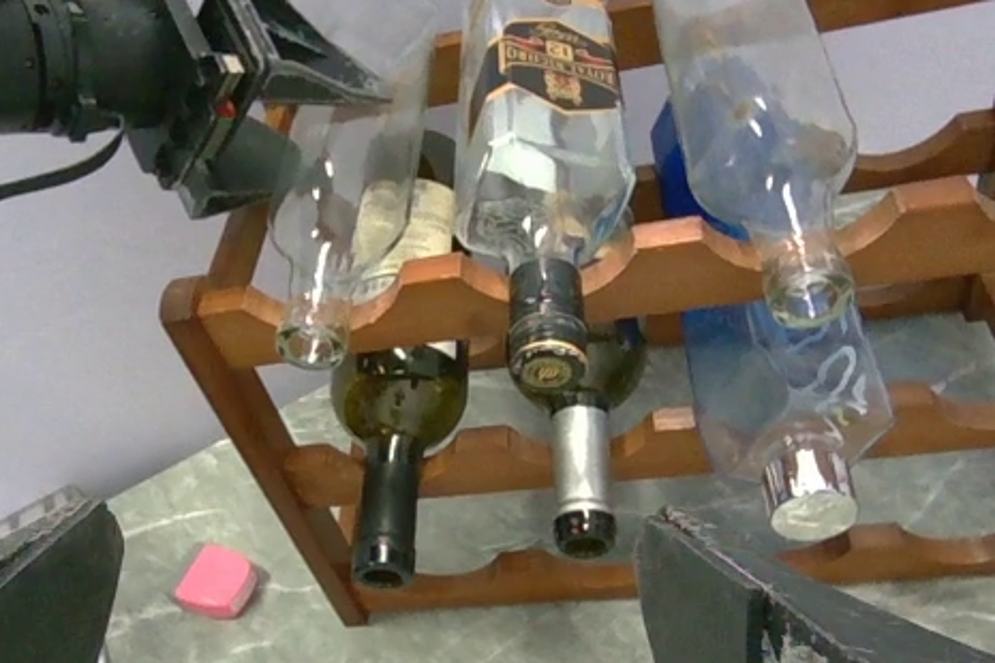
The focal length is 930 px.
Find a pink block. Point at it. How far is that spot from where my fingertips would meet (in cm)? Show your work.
Where the fingertips would meet: pixel (376, 527), depth ≈ 14.9 cm
Pink block: pixel (217, 587), depth ≈ 61.5 cm
Ahead = object depth - fingertip depth = 61.5 - 14.9 = 46.6 cm
Right of the fingertips ≈ -12.4 cm
Down from the fingertips ≈ 9.8 cm
Straight-line distance = √(ahead² + right² + down²) = √(46.6² + (-12.4)² + 9.8²) = 49.2 cm
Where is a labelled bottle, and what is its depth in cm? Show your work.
Pixel: (544, 180)
Opposite edges: (462, 150), (628, 156)
Size in the image = √((628 - 462)² + (156 - 150)²) = 166 px
Physical size ≈ 7.0 cm
Distance = focal length · physical size / size in the image = 930 · 7.0 / 166 = 39.2 cm
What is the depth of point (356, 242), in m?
0.42
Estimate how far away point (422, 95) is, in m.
0.50
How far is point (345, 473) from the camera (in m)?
0.48
